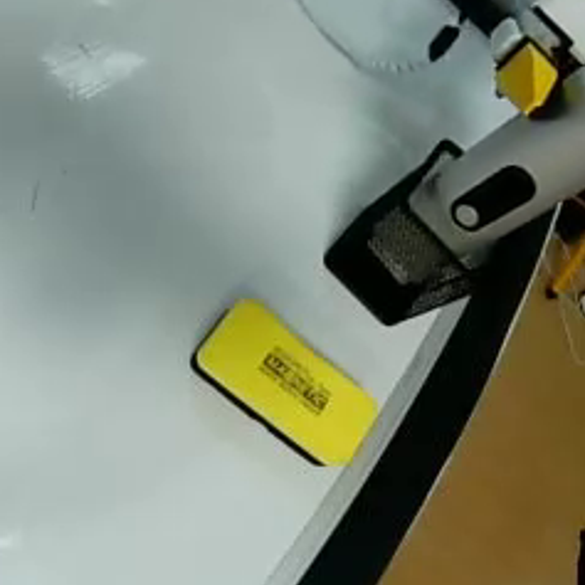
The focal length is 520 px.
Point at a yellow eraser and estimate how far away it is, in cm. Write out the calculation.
Location: (250, 359)
Endpoints: (215, 326), (358, 443)
Apparent size = √((358 - 215)² + (443 - 326)²) = 185 px
Physical size ≈ 11.0 cm
Distance from the camera = focal length · physical size / apparent size = 520 · 11.0 / 185 = 30.9 cm
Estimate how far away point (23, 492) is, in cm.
24.1
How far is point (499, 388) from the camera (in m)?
1.46
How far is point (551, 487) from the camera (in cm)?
145.7
